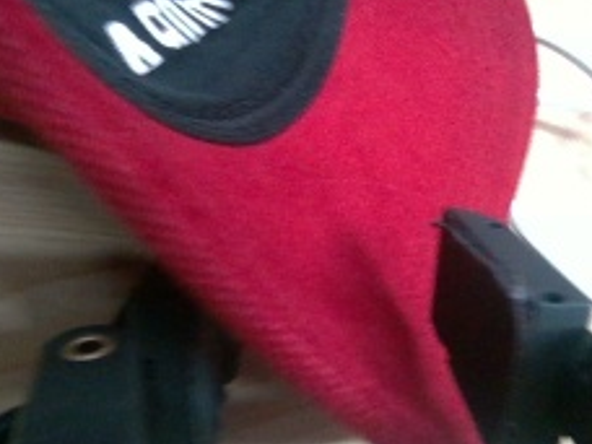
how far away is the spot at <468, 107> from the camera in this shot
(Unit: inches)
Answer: The spot at <468, 107> sits about 7.4 in away.
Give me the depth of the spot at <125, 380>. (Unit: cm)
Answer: Roughly 6.4 cm from the viewpoint.
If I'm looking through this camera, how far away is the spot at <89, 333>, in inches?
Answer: 2.8 in from the camera.
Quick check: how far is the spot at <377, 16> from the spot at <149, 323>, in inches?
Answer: About 5.4 in apart.
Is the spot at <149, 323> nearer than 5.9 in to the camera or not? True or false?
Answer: true
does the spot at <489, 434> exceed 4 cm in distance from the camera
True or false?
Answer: true
